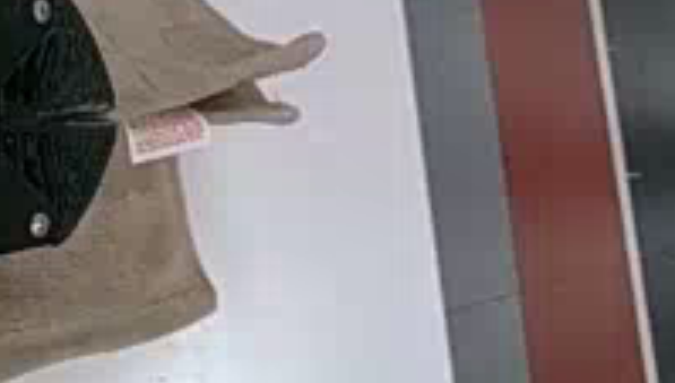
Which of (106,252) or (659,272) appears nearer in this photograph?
(106,252)

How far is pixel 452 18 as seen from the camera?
2.059 metres

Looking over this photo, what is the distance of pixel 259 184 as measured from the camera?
1.304 feet

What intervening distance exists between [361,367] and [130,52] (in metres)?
0.224

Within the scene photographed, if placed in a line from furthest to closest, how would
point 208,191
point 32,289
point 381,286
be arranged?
point 381,286, point 208,191, point 32,289

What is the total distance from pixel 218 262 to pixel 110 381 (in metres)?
0.076

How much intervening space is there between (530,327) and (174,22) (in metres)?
1.985

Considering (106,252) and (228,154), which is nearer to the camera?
(106,252)

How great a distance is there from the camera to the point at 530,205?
226.8 centimetres

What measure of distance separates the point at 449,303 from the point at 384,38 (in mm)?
1468

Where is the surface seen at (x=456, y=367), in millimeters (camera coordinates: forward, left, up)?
(1868, -295, -431)

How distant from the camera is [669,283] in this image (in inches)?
120.95

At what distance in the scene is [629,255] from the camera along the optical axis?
278.0cm

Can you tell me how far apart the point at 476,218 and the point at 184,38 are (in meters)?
1.739

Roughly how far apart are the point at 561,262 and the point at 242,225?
2.127 m

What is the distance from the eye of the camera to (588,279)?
250.1 cm

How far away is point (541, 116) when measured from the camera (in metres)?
2.385

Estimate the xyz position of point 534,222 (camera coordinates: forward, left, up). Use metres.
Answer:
(2.265, -0.604, -0.090)

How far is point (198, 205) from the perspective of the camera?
36.8cm

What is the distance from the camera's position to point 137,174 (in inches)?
13.34

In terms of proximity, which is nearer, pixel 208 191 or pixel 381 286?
pixel 208 191

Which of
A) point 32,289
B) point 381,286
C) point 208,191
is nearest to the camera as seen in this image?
point 32,289

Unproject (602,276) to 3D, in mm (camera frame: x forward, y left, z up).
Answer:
(2585, -924, -292)
